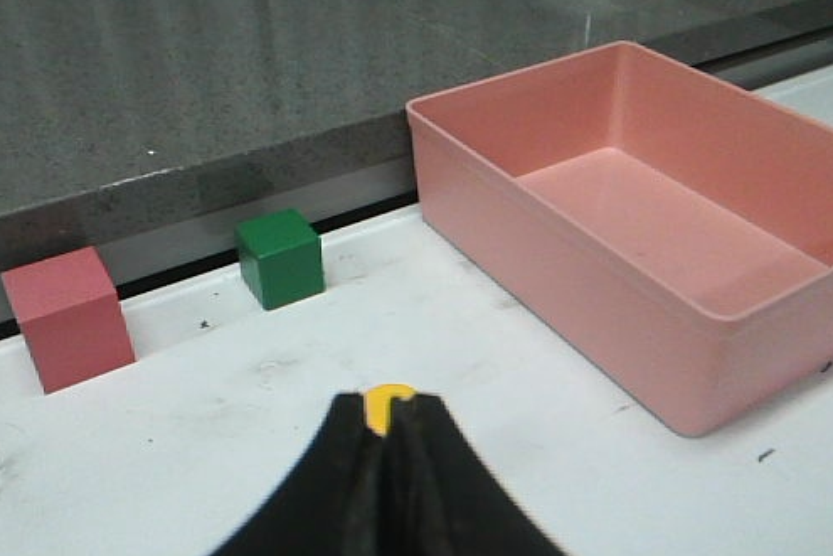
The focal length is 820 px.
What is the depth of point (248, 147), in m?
0.601
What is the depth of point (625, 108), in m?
0.756
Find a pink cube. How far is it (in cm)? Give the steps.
Position in the image: (64, 302)
Edge pixels: (49, 259), (92, 376)
Span in pixels = sqrt((92 - 49)**2 + (376 - 259)**2) = 125 px
Real span ~ 8.1 cm
Depth = focal length * real span / span in pixels = 820 * 8.1 / 125 = 53.1 cm
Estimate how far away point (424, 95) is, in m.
0.672
